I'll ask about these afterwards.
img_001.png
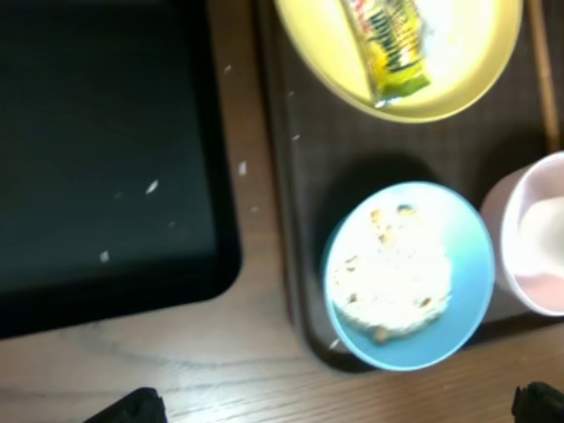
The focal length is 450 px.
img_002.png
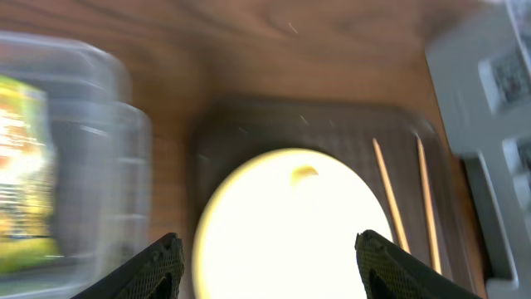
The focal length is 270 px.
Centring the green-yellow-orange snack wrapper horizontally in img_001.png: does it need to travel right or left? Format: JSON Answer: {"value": "left"}
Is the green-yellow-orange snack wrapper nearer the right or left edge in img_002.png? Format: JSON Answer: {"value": "left"}
